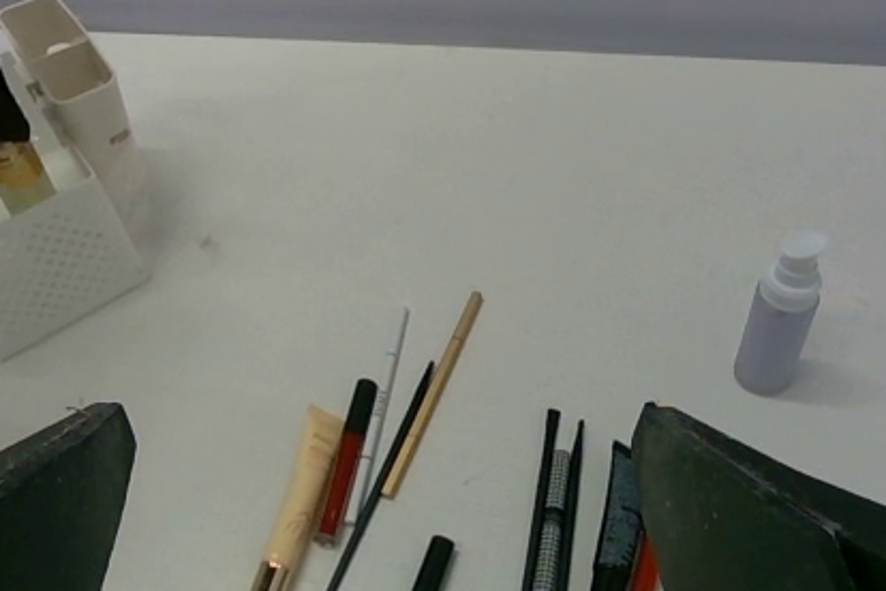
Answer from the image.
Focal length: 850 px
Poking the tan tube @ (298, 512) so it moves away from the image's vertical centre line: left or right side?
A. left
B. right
B.
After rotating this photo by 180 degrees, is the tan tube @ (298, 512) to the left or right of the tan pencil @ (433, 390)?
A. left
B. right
B.
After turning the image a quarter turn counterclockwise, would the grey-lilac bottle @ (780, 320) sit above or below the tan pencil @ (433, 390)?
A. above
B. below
A.
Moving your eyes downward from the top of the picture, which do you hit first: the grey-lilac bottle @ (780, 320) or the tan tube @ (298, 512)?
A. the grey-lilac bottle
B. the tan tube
A.
